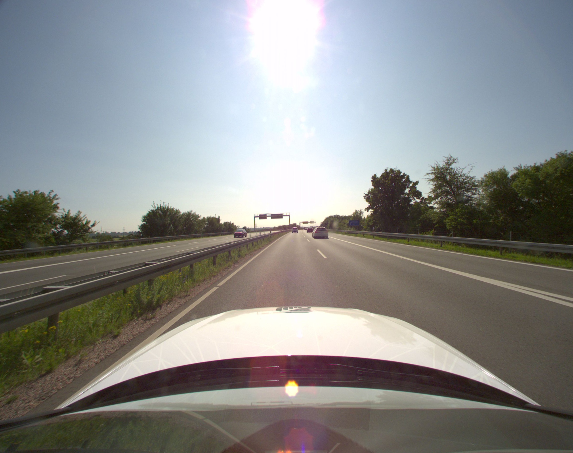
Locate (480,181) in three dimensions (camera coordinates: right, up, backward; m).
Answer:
(12.50, 2.82, -14.09)

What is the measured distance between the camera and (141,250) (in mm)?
18498

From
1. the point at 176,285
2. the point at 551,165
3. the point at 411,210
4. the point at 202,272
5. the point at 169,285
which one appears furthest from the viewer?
the point at 411,210

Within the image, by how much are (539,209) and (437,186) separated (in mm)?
7074

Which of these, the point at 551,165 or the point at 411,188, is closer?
the point at 551,165

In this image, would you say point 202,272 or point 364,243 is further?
point 364,243

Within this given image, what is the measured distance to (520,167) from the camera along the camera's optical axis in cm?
1122

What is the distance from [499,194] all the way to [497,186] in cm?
57

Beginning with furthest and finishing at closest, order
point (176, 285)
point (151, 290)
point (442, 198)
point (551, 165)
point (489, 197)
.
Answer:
point (442, 198) → point (489, 197) → point (551, 165) → point (176, 285) → point (151, 290)

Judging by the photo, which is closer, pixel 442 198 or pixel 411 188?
pixel 442 198

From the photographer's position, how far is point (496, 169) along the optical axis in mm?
13082

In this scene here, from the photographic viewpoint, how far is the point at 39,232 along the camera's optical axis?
19.2m

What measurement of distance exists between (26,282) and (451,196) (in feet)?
82.0

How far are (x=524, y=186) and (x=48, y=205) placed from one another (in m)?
34.1

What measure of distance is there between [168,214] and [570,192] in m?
42.8

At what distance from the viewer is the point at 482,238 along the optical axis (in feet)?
46.2

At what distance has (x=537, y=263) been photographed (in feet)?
27.7

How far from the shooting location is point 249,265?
848 cm

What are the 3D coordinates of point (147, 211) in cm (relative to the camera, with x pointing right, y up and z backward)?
(-2365, 227, -3549)

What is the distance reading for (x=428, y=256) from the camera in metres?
10.6

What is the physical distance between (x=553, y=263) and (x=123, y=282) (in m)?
13.9

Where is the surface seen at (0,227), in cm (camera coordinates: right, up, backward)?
(-2127, -13, -1571)

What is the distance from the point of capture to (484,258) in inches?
386
